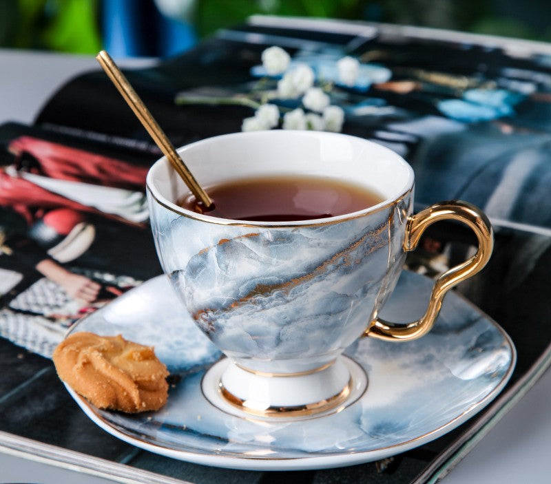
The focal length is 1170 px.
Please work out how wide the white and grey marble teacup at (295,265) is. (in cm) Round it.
9 cm.
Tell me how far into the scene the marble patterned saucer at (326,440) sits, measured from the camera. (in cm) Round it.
37 cm.
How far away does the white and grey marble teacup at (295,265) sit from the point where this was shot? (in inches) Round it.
14 in.
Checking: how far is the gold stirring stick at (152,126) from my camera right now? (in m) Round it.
0.40 m.
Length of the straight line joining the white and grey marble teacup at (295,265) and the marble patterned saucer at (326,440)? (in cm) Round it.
6 cm.
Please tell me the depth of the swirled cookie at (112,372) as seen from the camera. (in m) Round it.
0.38 m.
